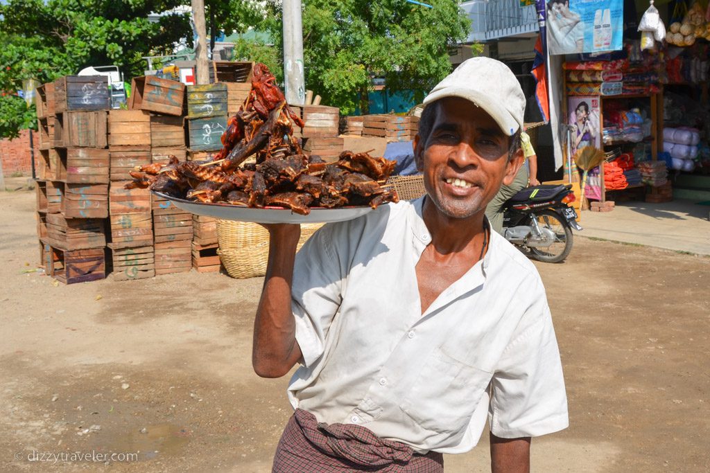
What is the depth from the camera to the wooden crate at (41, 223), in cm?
889.8
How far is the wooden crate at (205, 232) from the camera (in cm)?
834.4
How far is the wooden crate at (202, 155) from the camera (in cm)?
818.8
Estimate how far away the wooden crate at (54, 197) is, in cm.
848.0
